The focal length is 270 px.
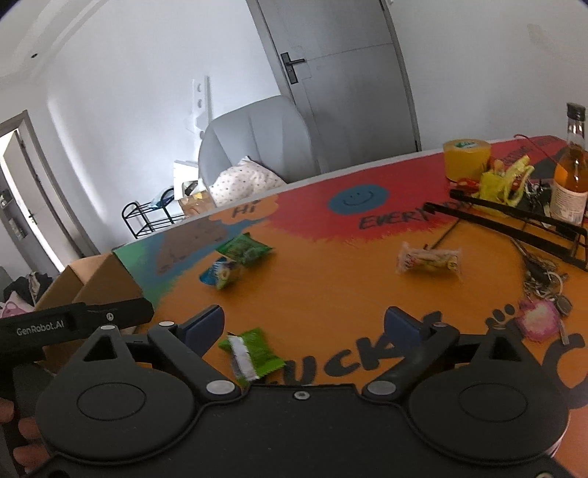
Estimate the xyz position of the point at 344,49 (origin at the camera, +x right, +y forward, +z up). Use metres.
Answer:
(0.278, 1.471, 1.268)

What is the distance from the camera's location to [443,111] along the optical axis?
1187 mm

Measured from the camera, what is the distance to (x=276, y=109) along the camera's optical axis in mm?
966

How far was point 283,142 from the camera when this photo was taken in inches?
39.44

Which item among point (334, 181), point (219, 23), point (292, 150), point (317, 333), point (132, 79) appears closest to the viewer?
point (317, 333)

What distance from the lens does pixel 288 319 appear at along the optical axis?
0.262 metres

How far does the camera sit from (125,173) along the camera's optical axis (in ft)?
6.709

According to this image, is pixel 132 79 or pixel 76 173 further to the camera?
pixel 76 173

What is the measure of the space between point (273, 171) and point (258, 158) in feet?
0.286

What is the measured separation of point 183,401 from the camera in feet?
0.158

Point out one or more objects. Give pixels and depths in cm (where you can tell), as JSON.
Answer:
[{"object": "yellow tape roll", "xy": [467, 156], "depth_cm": 32.5}, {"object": "glass bottle", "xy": [572, 177]}, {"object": "pink charm", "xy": [538, 324]}, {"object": "clear pack", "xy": [428, 259]}, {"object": "light green pack", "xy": [252, 353], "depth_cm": 21.3}, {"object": "black rack", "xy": [515, 221], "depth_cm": 25.5}]

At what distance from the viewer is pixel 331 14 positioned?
1325 mm

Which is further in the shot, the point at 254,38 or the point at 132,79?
the point at 132,79

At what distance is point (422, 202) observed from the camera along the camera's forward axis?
1.147 ft

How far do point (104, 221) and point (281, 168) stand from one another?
2424 millimetres

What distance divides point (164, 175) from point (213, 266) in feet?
6.910

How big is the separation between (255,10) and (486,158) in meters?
1.817

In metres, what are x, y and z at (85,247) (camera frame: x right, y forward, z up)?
(-2.323, 2.274, -0.050)
